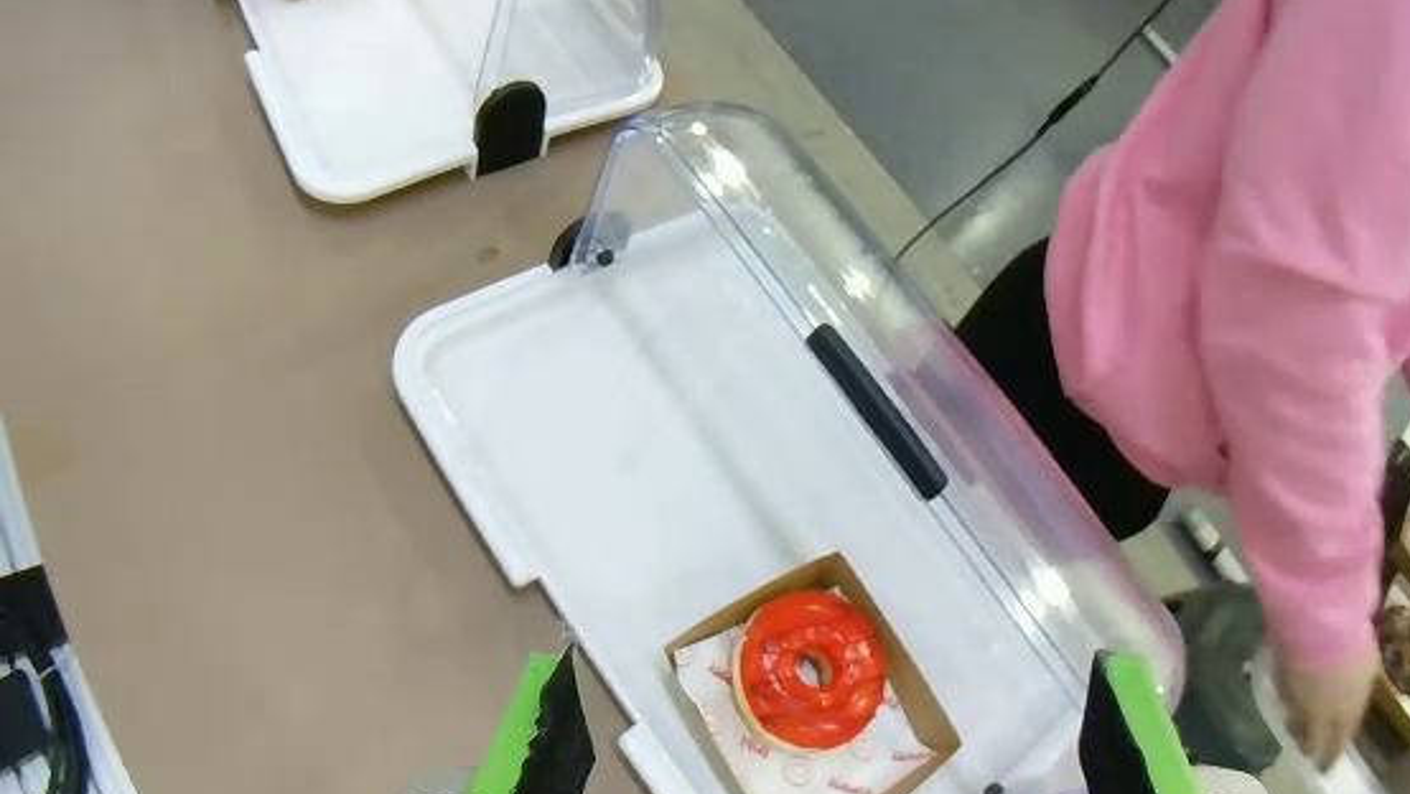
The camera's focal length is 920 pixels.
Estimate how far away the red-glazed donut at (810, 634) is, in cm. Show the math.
Actual span: about 9.1 cm
Edge pixels: (809, 591), (809, 746)
Span in the image = 746 - 591 = 155 px
Depth = focal length * actual span / span in the image = 920 * 9.1 / 155 = 54.0 cm
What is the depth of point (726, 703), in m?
0.506
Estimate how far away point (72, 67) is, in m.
0.528
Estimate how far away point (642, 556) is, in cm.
54.1
